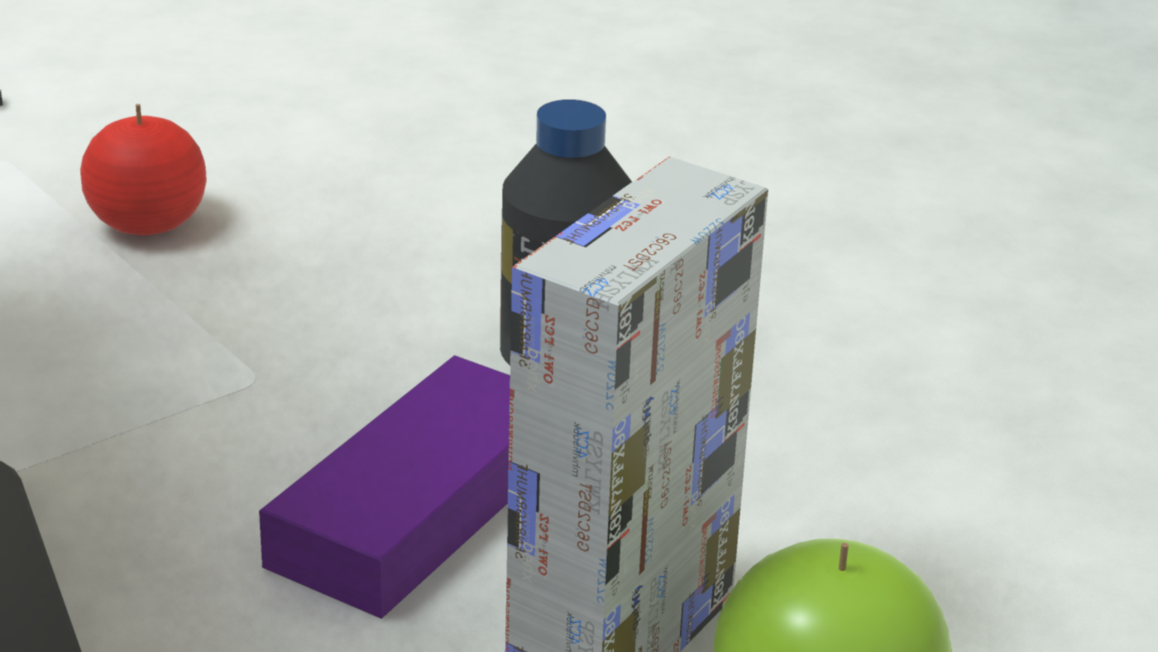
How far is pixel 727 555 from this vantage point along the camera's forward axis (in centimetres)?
83.3

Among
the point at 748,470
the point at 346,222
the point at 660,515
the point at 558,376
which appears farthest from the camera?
the point at 346,222

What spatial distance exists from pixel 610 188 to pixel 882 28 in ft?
1.416

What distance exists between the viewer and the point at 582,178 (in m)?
0.938

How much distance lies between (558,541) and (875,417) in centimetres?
25.6

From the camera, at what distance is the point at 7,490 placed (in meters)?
0.881

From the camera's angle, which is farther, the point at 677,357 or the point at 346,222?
the point at 346,222

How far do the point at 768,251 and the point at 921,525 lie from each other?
228mm

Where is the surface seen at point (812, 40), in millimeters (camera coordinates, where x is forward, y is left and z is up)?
(1305, -139, 170)

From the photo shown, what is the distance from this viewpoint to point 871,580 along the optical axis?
74.4 centimetres

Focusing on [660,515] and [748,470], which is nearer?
[660,515]

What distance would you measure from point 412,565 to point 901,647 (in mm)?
205

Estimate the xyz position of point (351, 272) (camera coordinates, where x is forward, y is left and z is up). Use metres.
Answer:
(1.056, 0.109, 0.026)

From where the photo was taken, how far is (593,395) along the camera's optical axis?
711 mm

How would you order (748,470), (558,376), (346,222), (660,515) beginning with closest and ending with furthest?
(558,376) < (660,515) < (748,470) < (346,222)

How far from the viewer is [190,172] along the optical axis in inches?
41.64

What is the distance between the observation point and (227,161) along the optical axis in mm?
1149

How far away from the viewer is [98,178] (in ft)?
3.439

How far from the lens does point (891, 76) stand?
1.265 m

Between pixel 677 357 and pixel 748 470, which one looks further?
pixel 748 470

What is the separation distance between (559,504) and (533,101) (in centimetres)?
51.5

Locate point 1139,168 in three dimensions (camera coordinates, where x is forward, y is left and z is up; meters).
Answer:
(1.176, -0.300, 0.084)

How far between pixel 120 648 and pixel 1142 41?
77.1 cm
